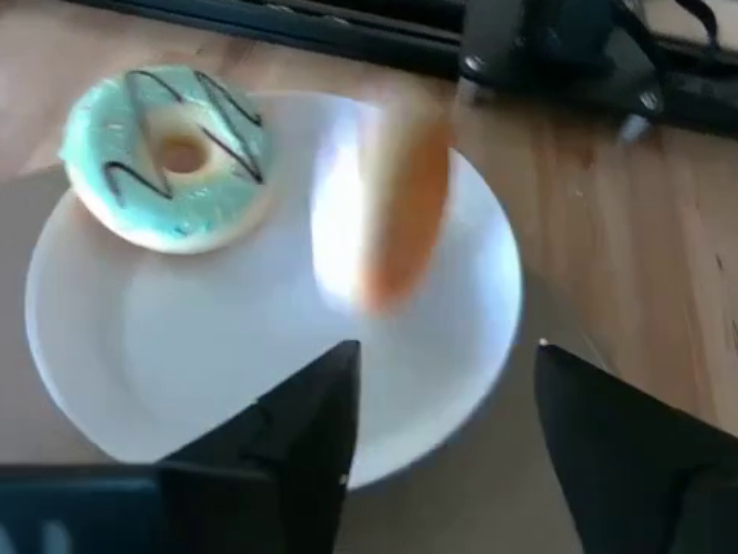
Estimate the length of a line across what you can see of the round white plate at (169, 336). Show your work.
Physical size: about 19.7 cm
Opposite edges: (32, 257), (520, 311)
Size in the image = sqrt((520 - 32)^2 + (311 - 257)^2) = 491 px
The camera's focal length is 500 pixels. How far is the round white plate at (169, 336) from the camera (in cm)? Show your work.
Distance = focal length * physical size / size in the image = 500 * 19.7 / 491 = 20.1 cm
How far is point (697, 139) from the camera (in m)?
0.337
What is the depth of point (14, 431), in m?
0.181
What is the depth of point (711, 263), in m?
0.277
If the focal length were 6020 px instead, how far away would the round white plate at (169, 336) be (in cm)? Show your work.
Distance = focal length * physical size / size in the image = 6020 * 19.7 / 491 = 241.5 cm
